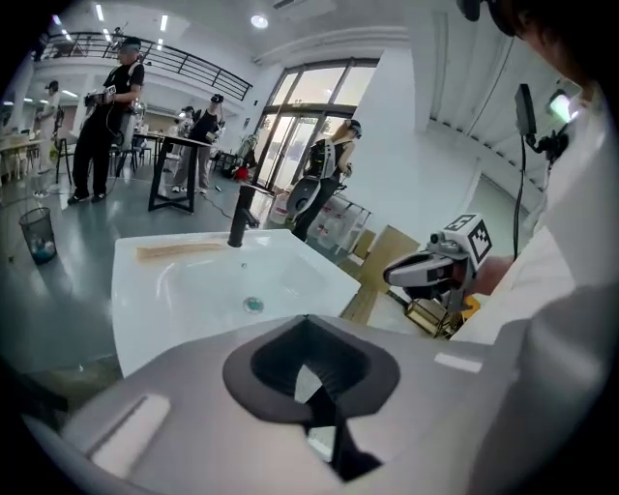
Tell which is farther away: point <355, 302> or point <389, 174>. Point <389, 174>
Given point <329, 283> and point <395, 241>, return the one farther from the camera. Point <395, 241>
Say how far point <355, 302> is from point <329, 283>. 1.39 m
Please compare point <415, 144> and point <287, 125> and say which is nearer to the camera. Point <415, 144>
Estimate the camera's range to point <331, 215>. 2.30 m
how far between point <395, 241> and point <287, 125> 4.51 m
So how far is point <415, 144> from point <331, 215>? 2.07 m
